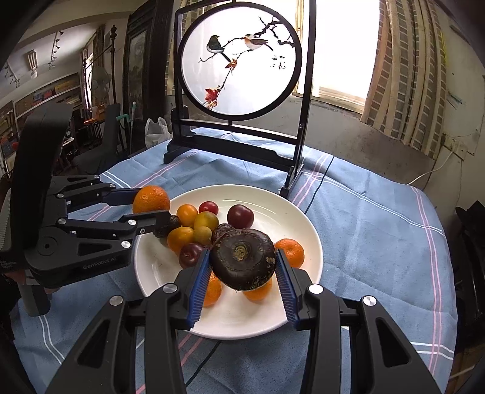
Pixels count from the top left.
If the orange at (151, 199) were pushed to the right in the image, would it end up nearer the photo's centre?
yes
Suppose a depth sensor read the dark purple round fruit at (242, 262) as exactly as far away as the orange at (151, 199), and the reading for the orange at (151, 199) was accurate. Was the reading for the dark purple round fruit at (242, 262) too low or too high?
too high
If a visual-servo error is the orange at (151, 199)'s pixel position minus the dark purple round fruit at (242, 262)'s, does the x part of that error point right or left?
left
Which of the dark purple round fruit at (242, 262) or the orange at (151, 199) would a wiper moving upward from the image's bottom border reach sooner?
the dark purple round fruit
